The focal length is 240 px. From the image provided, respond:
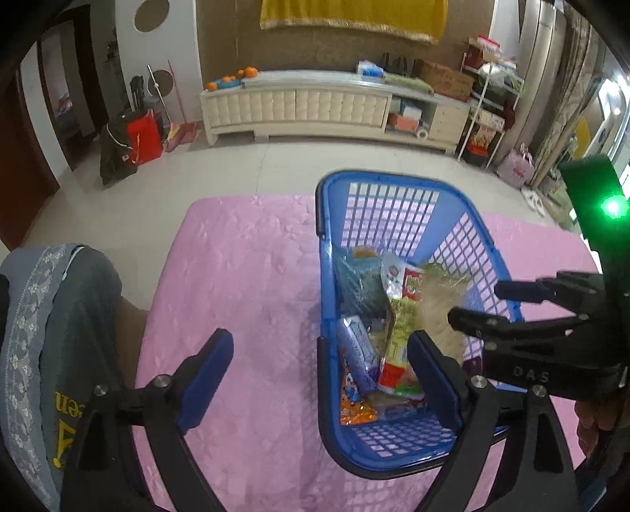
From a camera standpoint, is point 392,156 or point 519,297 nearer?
point 519,297

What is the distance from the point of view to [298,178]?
1122mm

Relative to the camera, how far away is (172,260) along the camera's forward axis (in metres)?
0.306

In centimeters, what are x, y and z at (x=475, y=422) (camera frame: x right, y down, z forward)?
(4.6, 4.6, 4.8)

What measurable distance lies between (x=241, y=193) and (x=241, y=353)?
945mm

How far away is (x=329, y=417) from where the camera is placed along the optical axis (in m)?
0.113

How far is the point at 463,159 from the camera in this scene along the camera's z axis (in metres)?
1.423

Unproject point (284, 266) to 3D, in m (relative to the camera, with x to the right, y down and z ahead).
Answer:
(-0.045, 0.002, 0.313)

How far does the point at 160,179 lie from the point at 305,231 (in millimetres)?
1262

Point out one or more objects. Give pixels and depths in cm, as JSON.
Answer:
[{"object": "red bag", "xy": [144, 138], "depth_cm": 109.1}, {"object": "metal rack", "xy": [483, 94], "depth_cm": 96.2}, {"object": "blue plastic basket", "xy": [398, 447], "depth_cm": 11.9}, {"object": "pink cloth", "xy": [252, 275], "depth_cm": 30.1}, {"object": "long white cabinet", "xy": [315, 106], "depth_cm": 117.2}]

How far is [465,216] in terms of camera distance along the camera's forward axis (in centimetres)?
24.0

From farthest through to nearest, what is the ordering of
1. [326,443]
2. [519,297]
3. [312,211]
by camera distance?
1. [312,211]
2. [519,297]
3. [326,443]

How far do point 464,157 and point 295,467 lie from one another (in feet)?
6.226

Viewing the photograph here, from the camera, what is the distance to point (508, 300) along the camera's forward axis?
0.549ft

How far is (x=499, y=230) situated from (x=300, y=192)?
2.793 feet

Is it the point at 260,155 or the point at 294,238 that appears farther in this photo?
the point at 260,155

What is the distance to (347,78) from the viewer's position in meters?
1.067

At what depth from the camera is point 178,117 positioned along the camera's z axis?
4.330ft
